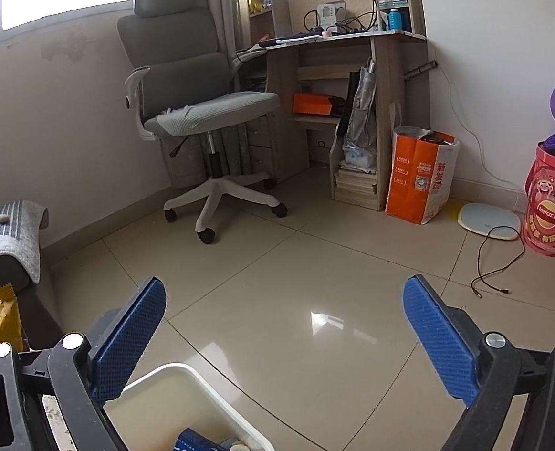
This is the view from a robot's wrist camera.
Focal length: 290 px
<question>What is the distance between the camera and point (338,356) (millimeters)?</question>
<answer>~633mm</answer>
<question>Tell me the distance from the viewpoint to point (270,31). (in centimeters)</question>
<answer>~142.6cm</answer>
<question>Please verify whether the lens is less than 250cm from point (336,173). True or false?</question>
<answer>True</answer>
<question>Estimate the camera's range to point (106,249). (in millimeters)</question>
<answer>~1167mm</answer>
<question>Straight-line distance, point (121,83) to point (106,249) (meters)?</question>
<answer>~0.765m</answer>
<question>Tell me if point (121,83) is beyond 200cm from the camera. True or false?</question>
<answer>False</answer>
